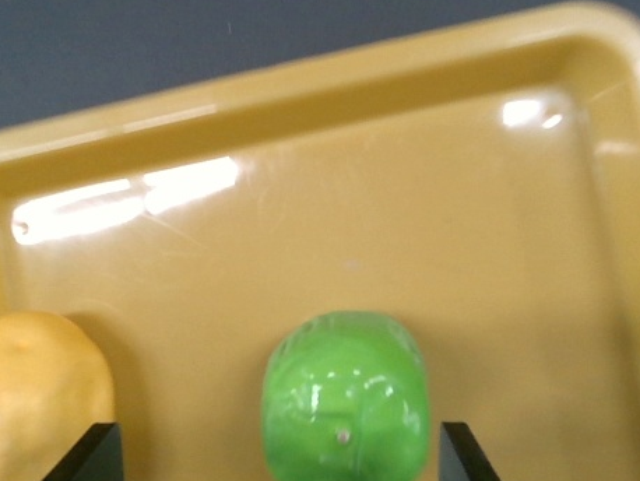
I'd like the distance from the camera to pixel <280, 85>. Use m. about 0.234 metres
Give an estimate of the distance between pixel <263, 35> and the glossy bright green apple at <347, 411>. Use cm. about 17.5 centimetres
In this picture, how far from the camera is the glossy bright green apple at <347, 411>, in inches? about 7.2 inches
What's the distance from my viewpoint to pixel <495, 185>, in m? about 0.248 metres
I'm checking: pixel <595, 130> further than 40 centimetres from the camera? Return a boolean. false
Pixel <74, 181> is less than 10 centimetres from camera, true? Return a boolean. false
